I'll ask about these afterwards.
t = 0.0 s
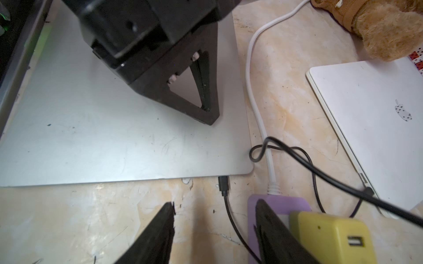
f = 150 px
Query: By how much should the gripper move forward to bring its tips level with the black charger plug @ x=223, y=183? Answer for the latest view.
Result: about 4.7 centimetres
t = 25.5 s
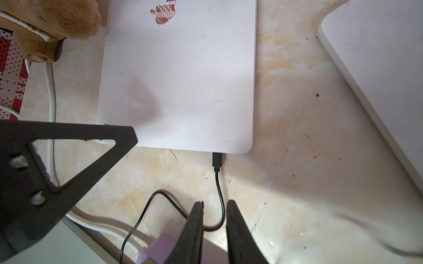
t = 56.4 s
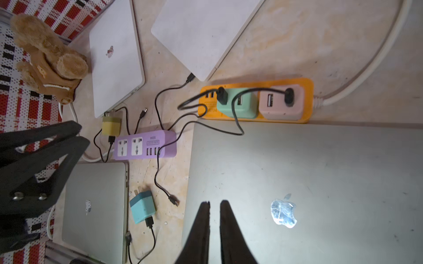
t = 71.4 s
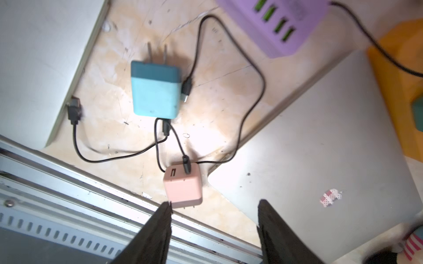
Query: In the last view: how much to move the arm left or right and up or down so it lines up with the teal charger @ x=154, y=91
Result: 5.3 centimetres to the left, 5.8 centimetres up
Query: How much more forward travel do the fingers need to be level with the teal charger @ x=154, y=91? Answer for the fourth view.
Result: about 7.0 centimetres
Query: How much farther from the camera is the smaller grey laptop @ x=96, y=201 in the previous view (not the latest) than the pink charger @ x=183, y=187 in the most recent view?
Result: 22.2 centimetres
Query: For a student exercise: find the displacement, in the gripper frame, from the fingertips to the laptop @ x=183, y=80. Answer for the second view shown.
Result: 3.3 centimetres to the left, 6.1 centimetres up, 10.4 centimetres forward
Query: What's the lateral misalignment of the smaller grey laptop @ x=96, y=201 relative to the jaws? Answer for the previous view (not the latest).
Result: 30.7 centimetres to the left
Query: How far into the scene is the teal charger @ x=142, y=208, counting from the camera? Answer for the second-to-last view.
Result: about 28.7 centimetres
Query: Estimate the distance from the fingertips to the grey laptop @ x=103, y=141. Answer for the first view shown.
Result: about 11.4 centimetres
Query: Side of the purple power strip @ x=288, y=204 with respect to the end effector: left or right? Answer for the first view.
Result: right
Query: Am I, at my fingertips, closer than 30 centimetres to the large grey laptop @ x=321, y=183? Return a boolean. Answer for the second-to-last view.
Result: true
